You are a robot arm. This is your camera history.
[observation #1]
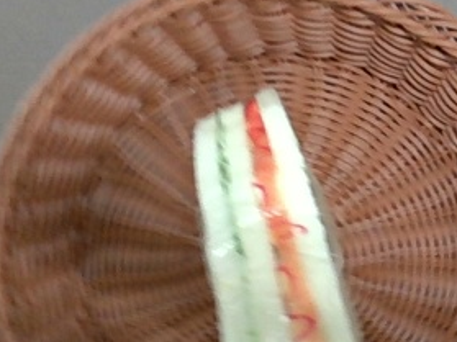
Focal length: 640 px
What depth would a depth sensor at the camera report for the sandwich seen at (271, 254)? Depth: 24.5cm.
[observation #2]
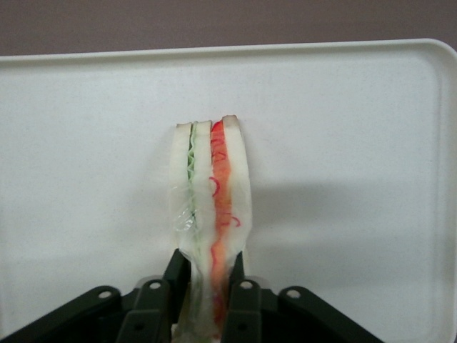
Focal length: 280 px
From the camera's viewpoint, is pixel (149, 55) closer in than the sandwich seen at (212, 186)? No
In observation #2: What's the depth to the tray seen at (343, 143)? The depth is 21.6cm.
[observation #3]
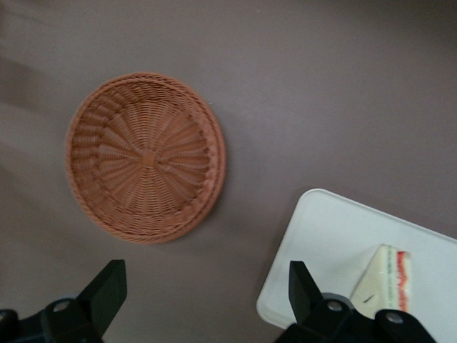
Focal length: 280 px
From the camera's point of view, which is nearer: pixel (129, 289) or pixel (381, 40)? Pixel (381, 40).
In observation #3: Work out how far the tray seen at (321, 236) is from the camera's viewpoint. I'd say 49.3cm.
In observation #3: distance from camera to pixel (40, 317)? About 9.9cm.
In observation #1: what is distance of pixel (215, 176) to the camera About 28.1cm.
